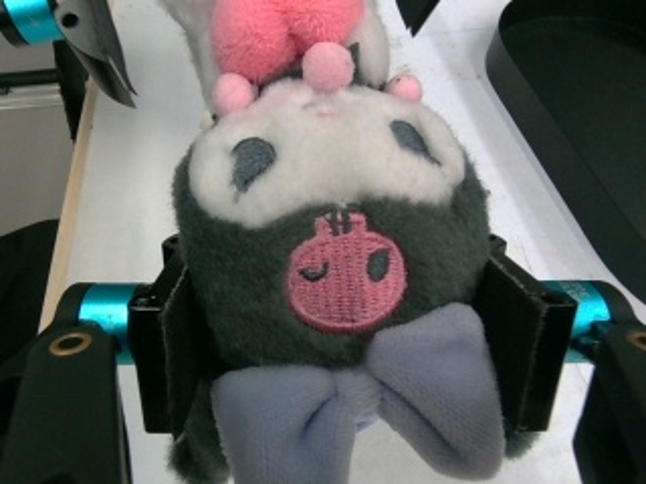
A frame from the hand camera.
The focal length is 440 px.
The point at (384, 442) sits 203 mm from the camera.
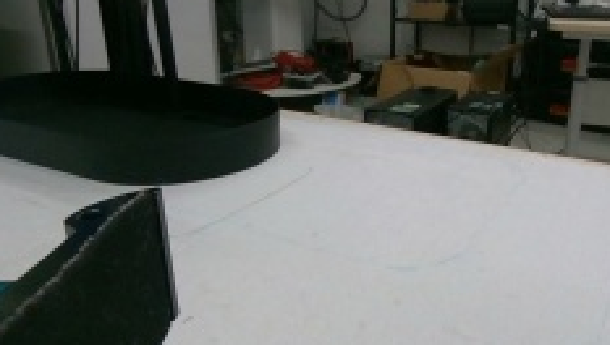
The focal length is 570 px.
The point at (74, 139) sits 386 mm from the camera.
